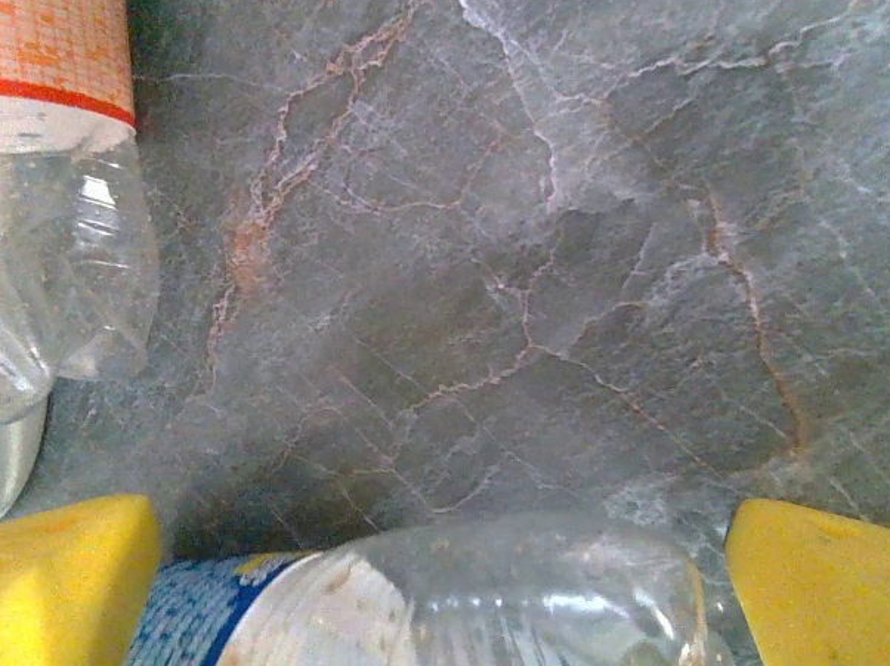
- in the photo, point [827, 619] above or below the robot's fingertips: below
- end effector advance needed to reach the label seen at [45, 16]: 2.0 cm
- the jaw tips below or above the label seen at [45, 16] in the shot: below
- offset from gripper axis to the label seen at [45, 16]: 5.6 cm left, 7.4 cm up
